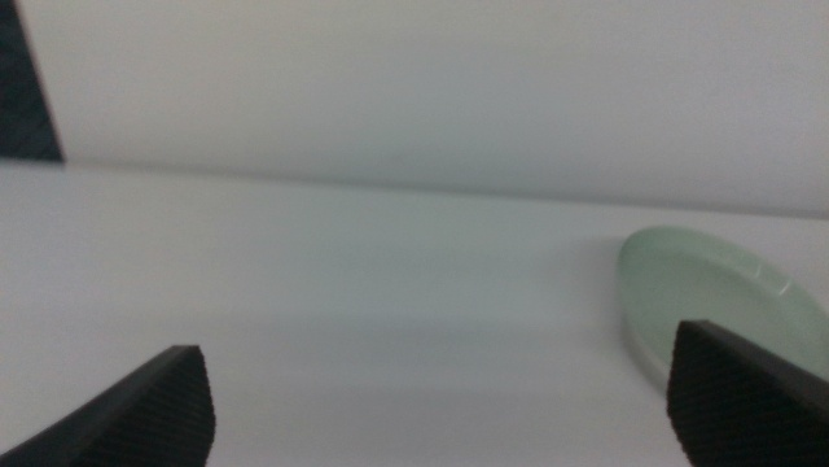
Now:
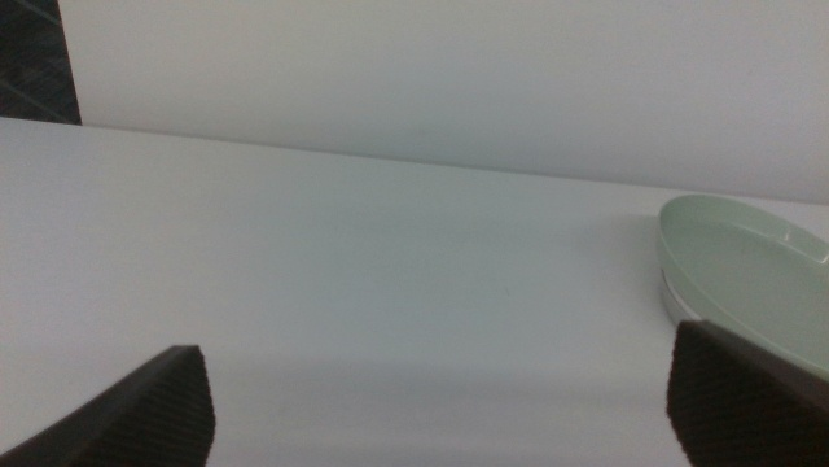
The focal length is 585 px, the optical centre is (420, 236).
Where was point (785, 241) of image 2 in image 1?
[746, 270]
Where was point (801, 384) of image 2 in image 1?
on the gripper
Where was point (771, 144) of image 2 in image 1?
[737, 167]
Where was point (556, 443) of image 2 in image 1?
out of view
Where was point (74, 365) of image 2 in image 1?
hidden
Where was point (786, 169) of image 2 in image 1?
[753, 190]
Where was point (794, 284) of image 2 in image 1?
[751, 317]
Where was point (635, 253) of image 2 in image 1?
[601, 289]
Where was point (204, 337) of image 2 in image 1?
hidden
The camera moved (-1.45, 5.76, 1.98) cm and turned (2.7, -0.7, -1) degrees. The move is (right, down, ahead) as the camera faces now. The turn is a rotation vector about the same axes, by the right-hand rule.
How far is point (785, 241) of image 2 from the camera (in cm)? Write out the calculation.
Match in image 1: (746, 270)
Lens distortion: small
Corrected for the turn = (746, 270) rotated by (-2.7, 0.7, 1) degrees = (756, 304)
Disparity in y = 304 − 241 = 63 px
Pixels from centre = 304 − 236 = 68 px
Depth = (focal length × move down − pixels from centre × move ahead) / disparity = (585 × 5.76 − 68 × 1.98) / 63 = (3369.6 − 134.64) / 63 = 3234.96 / 63 = 51.3 cm
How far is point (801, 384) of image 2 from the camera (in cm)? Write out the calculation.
Match in image 1: it moves with the camera, so can't triangulate
Depth ≈ 8.7 cm
